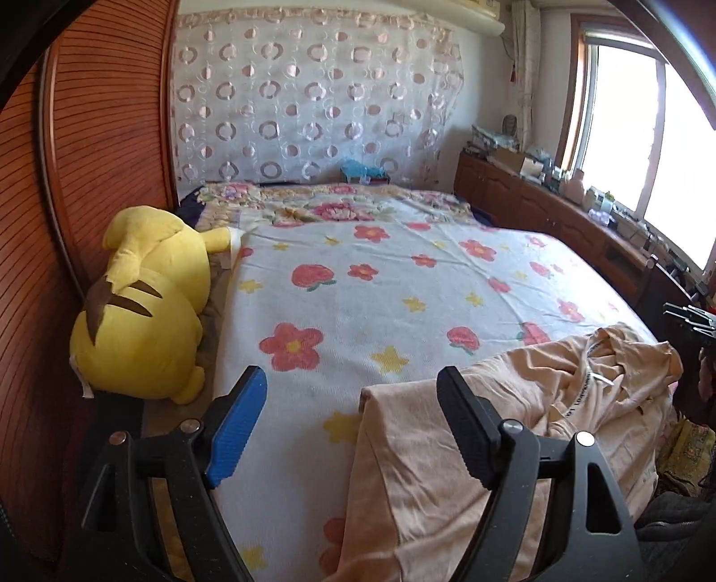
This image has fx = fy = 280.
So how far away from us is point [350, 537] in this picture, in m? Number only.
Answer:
0.11
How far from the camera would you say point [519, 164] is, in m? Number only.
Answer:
1.42
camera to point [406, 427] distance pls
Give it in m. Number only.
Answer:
0.15
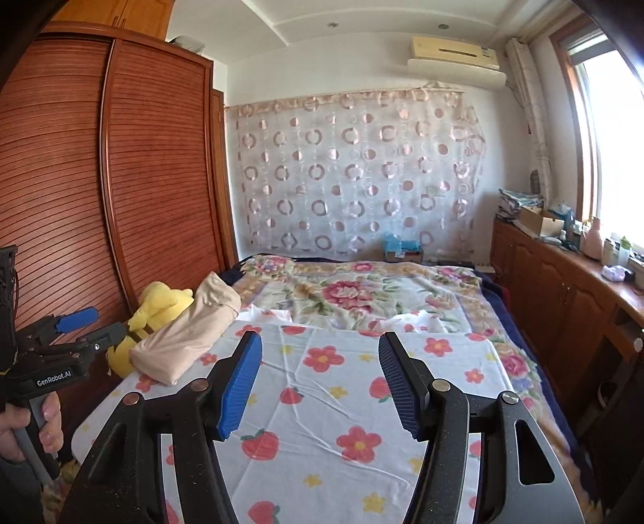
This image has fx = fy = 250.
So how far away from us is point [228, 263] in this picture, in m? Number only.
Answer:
1.49
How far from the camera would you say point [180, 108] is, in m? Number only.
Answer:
0.89
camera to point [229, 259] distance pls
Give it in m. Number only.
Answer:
1.50
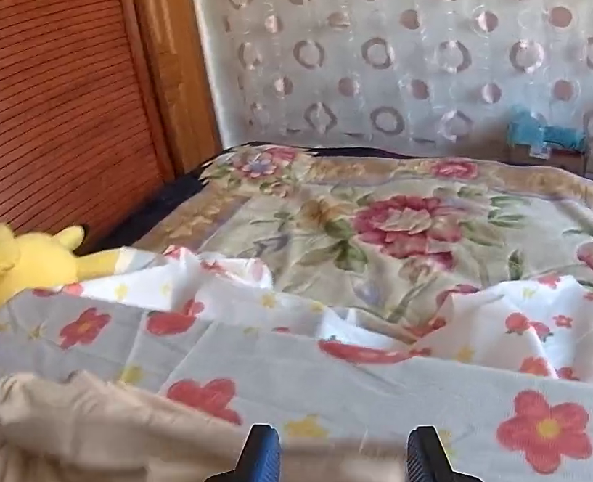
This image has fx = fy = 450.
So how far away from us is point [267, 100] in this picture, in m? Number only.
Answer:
2.16
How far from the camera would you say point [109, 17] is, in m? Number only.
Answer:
1.08
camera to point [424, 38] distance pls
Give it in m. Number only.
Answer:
1.66
